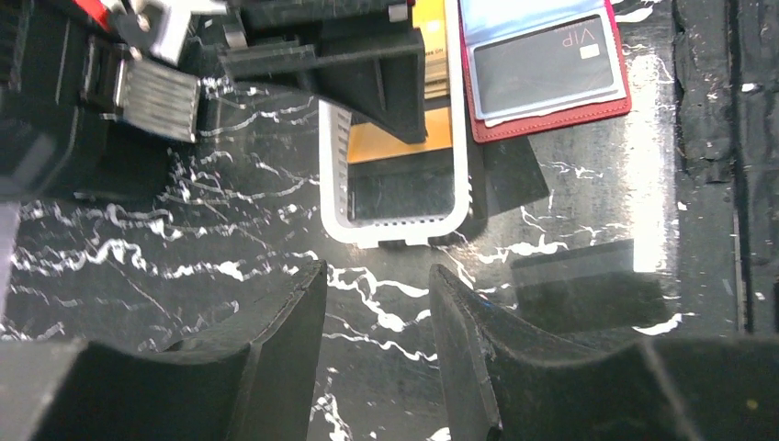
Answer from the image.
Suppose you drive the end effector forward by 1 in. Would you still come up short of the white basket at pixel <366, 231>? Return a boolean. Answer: true
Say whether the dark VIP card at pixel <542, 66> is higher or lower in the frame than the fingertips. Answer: higher
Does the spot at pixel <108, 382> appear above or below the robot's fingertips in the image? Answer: below
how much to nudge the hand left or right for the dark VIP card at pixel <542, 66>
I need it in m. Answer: right: 0.11 m
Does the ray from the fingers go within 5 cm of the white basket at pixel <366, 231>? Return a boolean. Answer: false
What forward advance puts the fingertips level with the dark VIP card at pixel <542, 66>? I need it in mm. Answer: roughly 179 mm
